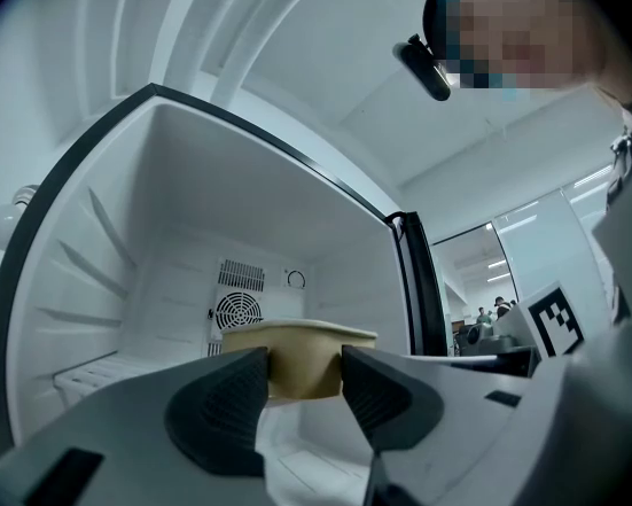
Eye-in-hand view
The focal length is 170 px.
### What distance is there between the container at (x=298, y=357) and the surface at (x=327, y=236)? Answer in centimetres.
25.0 centimetres

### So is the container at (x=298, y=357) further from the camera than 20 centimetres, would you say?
no

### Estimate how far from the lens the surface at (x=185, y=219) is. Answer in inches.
9.6 inches

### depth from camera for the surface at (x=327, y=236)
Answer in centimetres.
31.8 centimetres

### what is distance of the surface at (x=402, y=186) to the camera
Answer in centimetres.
275.0 centimetres

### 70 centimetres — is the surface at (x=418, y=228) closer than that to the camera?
yes

